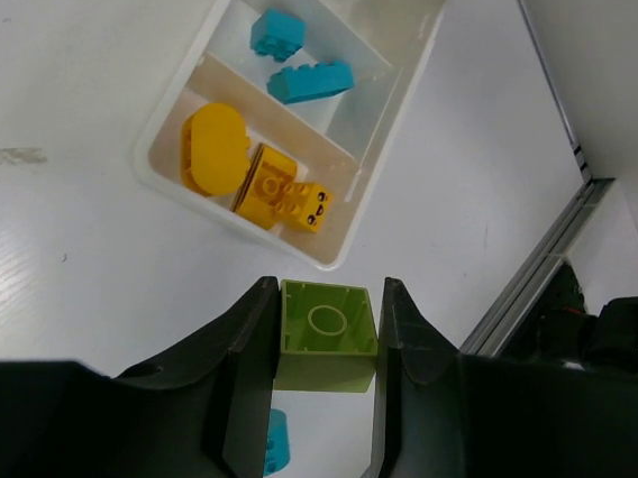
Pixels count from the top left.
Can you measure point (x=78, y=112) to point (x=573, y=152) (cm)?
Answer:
roughly 64.0cm
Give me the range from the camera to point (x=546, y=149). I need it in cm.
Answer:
roughly 57.3cm
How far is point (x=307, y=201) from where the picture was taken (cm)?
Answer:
roughly 31.3cm
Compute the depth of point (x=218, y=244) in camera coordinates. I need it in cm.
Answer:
roughly 34.2cm
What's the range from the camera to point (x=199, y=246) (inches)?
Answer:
roughly 13.2in
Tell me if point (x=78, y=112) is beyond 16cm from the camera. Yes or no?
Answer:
yes
